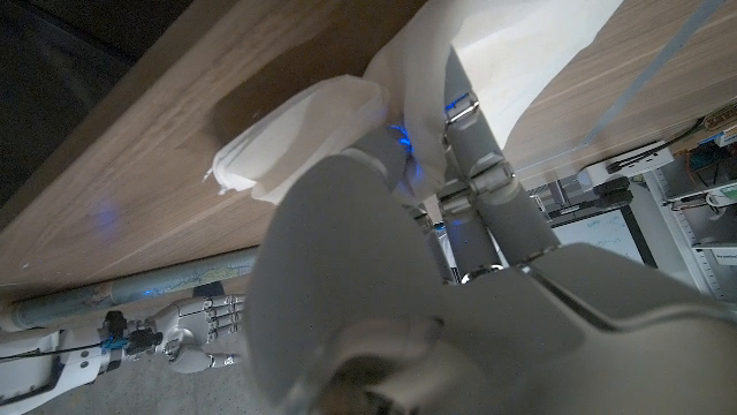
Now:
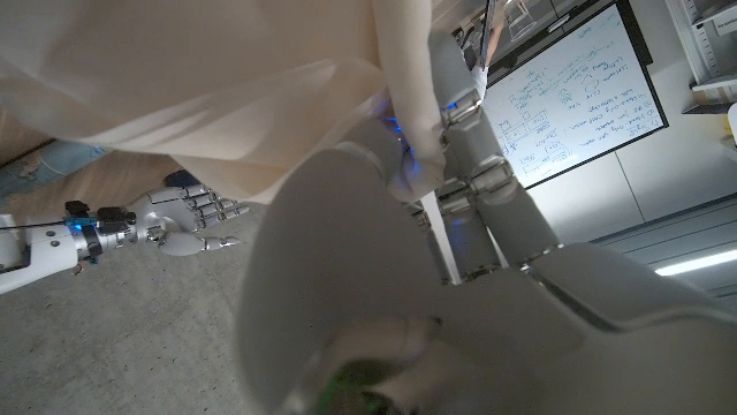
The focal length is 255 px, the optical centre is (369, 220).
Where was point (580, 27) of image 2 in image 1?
[589, 218]
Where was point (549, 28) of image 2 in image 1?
[561, 211]
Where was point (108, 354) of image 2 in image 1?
out of view
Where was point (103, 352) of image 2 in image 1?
out of view
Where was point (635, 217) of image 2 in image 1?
out of view
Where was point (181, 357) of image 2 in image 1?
out of view
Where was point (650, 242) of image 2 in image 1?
out of view
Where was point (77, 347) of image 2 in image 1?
out of view
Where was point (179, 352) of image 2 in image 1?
out of view
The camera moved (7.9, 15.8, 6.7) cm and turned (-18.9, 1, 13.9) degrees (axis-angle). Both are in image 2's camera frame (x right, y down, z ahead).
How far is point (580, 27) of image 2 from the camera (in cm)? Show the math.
Match in image 1: (589, 218)
Lens distortion: small, but non-square pixels can throw off triangulation
Depth ≈ 160.7 cm
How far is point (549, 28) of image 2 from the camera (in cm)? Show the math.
Match in image 1: (561, 211)
Lens distortion: small, but non-square pixels can throw off triangulation
Depth ≈ 167.1 cm
